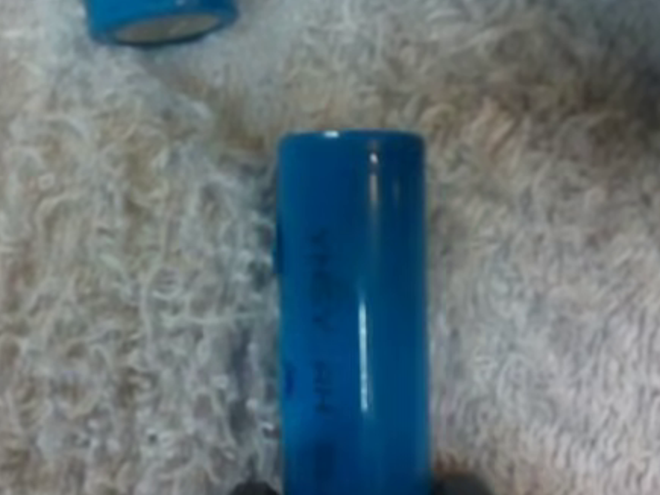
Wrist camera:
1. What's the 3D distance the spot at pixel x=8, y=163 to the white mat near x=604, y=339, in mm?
80 millimeters
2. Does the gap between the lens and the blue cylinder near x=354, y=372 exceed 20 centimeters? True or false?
false
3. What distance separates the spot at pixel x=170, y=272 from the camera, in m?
0.12 meters
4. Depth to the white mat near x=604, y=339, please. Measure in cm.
12 centimeters
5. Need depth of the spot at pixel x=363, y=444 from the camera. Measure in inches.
4 inches
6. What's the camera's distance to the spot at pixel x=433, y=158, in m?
0.12 meters
